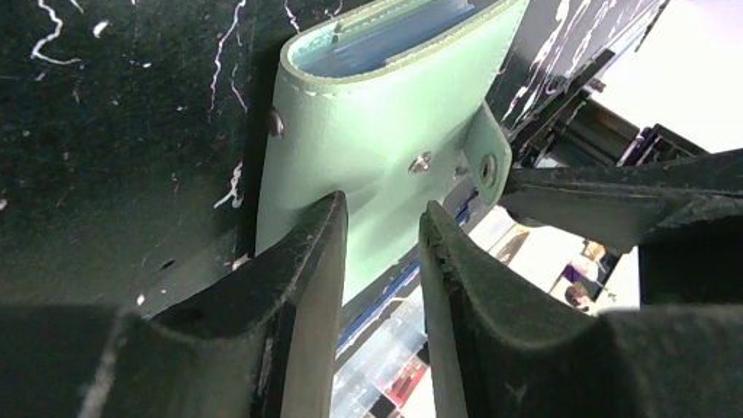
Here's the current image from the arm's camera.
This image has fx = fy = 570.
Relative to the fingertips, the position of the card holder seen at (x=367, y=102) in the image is higher.
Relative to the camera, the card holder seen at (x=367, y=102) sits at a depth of 0.12 m.
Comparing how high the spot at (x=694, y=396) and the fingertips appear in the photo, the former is lower.
